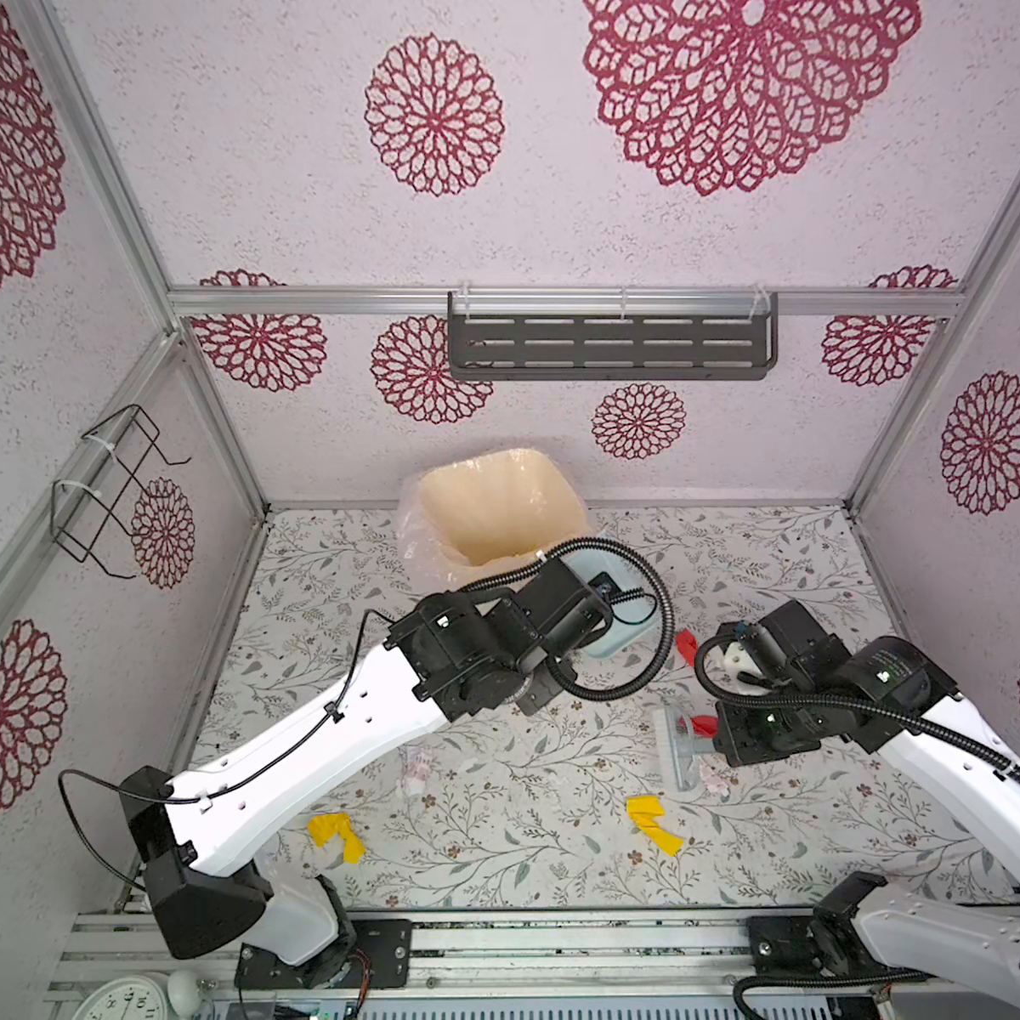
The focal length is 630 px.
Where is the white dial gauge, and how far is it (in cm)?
(129, 997), 69.4 cm
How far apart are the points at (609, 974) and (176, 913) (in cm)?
54.5
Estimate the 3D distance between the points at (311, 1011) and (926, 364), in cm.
126.6
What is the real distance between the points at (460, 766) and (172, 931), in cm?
52.2
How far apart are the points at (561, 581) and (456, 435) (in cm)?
73.4
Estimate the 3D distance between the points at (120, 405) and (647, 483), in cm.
88.2
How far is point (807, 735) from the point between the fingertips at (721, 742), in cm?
17.0
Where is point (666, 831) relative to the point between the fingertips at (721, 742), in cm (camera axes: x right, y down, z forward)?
-3.9, 15.1, 11.3
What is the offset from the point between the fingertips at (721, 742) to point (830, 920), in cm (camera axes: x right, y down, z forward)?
10.0, 17.5, -5.7
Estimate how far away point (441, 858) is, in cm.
83.2
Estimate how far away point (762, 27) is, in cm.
71.4
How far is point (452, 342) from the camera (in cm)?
91.4
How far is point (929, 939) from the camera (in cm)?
56.5
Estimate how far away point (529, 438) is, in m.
1.170
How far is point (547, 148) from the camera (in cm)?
80.3
